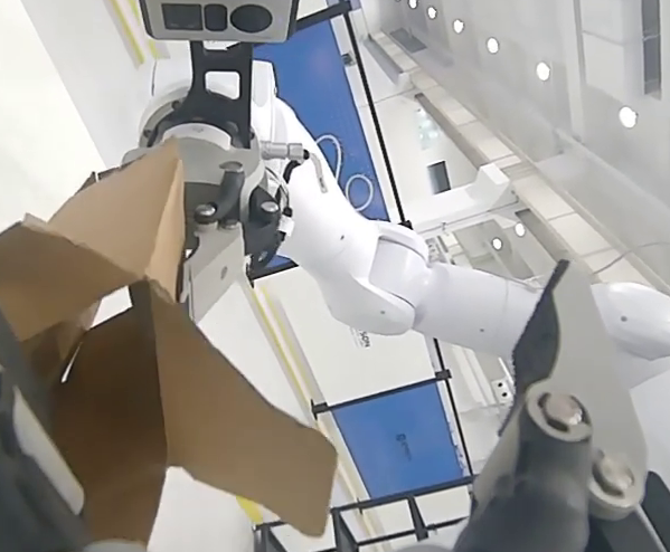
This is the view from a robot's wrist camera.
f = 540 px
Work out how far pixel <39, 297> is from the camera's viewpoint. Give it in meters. Seen from the camera, pixel <39, 297> lies at a depth of 0.123 meters.
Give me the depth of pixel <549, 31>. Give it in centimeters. The camera sees pixel <549, 31> at a depth of 557.9 centimeters.
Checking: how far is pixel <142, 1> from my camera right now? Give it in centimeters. Pixel <142, 1> is at a depth of 20.3 centimeters.
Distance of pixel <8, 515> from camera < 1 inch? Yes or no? no
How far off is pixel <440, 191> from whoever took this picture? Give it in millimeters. Looking through the camera, pixel <440, 191> is about 6572 millimeters away.
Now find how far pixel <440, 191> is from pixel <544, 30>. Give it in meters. A string stretched from pixel <544, 30> to pixel <440, 191> would measure 2.041 meters.
